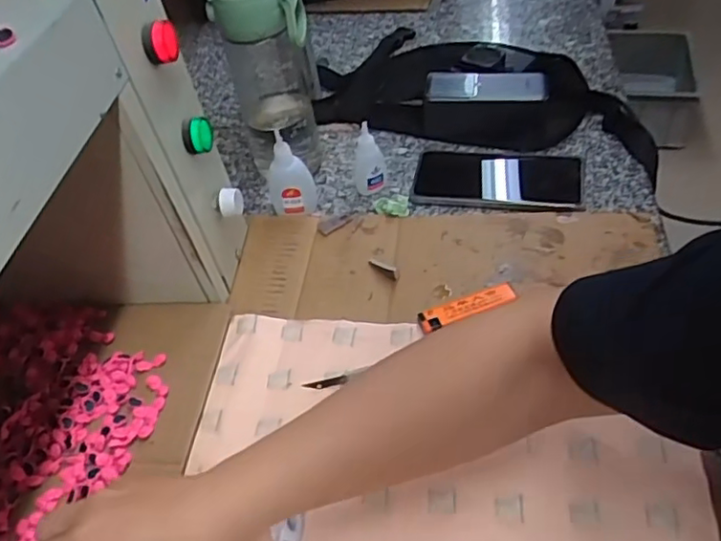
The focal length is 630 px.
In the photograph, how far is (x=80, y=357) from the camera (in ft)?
1.68

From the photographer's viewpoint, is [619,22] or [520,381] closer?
[520,381]

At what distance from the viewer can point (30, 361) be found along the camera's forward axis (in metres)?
0.51

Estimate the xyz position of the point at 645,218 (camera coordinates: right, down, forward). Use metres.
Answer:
(0.250, -0.046, 0.547)

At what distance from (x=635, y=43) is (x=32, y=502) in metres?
1.64

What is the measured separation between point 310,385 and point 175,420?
0.336 feet

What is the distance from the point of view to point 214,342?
512mm

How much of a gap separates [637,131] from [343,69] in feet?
1.21

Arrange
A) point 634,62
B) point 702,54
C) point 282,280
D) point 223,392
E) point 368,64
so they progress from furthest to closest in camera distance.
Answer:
point 634,62 → point 702,54 → point 368,64 → point 282,280 → point 223,392

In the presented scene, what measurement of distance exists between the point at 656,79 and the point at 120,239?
1.47 m

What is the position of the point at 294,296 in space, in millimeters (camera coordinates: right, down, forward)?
(-58, 23, 545)

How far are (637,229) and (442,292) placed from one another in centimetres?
17.7

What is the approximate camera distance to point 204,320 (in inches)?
20.67

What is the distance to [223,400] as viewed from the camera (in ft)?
1.58

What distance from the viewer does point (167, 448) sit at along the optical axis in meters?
0.45

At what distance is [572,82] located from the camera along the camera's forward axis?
0.66 metres

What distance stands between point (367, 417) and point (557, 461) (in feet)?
0.47

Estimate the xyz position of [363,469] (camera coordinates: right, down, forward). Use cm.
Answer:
(0.2, 11.3, 35.5)

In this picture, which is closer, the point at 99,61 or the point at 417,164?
the point at 99,61

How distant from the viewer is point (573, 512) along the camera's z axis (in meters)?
0.39

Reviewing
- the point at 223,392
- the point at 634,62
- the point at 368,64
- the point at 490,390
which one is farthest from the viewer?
the point at 634,62

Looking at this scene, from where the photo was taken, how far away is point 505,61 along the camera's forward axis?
67.0 cm

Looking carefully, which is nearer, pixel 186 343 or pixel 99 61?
pixel 99 61
